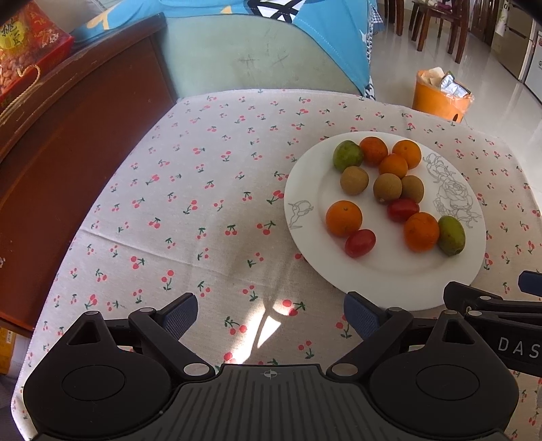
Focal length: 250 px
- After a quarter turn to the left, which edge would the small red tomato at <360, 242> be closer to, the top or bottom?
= top
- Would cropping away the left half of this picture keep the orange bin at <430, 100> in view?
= yes
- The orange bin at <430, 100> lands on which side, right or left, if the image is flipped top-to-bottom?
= right
